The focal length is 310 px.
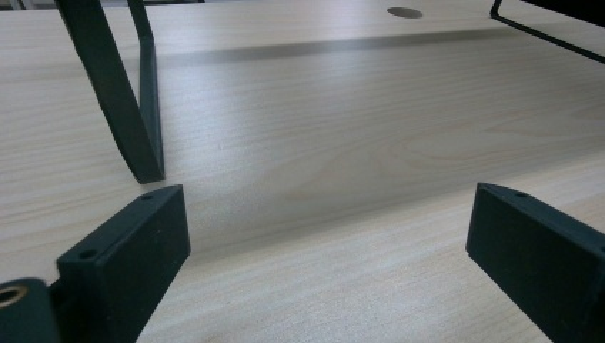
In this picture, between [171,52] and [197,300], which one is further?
[171,52]

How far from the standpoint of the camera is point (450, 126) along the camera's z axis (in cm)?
24.5

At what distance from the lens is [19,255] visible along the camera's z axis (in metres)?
0.142

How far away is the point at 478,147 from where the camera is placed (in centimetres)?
22.7

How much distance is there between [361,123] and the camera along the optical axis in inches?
9.42

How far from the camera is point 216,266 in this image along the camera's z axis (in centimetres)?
14.4

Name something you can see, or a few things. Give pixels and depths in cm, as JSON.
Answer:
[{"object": "table", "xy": [343, 143], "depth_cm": 21.9}]

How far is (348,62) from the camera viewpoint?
1.059 feet

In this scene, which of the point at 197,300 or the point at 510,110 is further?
the point at 510,110

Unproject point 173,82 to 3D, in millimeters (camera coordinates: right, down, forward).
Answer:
(-111, -77, 265)

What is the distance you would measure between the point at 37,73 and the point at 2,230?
0.577 feet

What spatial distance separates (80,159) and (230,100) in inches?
4.36

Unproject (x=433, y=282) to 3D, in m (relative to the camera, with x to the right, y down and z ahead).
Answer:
(0.062, 0.052, 0.146)

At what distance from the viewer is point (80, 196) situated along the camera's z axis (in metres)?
0.169

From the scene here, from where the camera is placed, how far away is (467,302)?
14.0cm

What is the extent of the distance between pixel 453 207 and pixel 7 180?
0.839 feet

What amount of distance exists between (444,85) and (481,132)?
0.081m

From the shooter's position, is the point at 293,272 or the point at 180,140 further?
the point at 180,140
